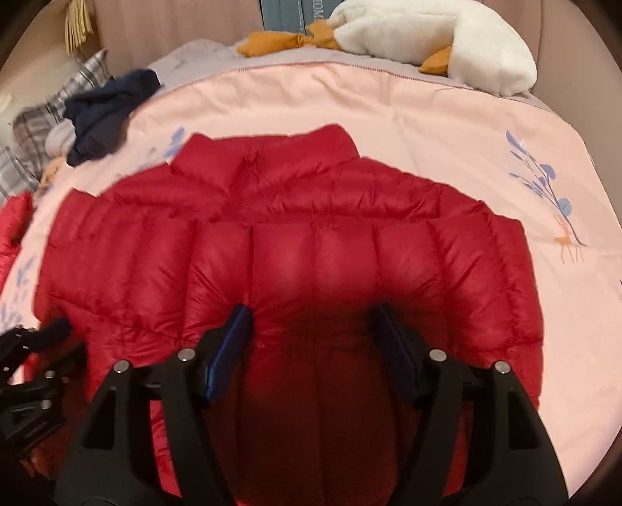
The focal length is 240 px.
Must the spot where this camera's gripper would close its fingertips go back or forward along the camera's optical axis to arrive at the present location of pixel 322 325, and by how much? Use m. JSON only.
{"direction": "back", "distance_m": 0.024}

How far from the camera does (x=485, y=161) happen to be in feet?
0.733

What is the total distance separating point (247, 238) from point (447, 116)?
1.135ft

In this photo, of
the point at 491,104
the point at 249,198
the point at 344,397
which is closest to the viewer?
the point at 344,397

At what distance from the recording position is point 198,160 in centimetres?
20.0

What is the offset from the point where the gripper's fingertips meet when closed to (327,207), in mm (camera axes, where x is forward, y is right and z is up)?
(25, 9, 62)

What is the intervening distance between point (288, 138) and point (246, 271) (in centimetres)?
13.9

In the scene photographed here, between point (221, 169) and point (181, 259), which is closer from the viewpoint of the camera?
point (181, 259)

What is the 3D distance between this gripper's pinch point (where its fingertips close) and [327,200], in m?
0.073

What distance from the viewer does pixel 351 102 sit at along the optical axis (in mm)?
295

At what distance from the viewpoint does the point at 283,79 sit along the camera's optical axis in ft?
0.987

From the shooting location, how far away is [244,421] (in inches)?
3.18

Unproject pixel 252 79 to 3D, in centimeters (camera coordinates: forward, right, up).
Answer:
(30.5, -9.5, 26.7)

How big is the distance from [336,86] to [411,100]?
0.116 m

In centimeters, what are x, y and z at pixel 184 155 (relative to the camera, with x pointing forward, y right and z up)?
(20.6, -13.0, 9.4)

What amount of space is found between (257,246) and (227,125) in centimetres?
28.3

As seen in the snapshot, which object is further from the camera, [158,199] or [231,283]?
[158,199]

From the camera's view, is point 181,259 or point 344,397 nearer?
point 344,397

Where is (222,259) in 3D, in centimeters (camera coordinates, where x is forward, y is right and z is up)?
(11.9, -4.7, -0.6)

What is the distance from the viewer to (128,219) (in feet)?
0.470

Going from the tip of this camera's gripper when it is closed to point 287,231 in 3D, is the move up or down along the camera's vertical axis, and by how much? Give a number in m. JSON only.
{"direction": "up", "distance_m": 0.045}

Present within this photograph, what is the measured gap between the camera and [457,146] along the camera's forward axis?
24.2cm

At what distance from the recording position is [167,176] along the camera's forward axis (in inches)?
7.76

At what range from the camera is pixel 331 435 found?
76mm

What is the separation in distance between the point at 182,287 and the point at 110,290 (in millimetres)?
55

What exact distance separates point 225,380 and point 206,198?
14.8 cm

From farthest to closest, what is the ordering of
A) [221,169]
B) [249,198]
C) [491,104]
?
[491,104], [221,169], [249,198]
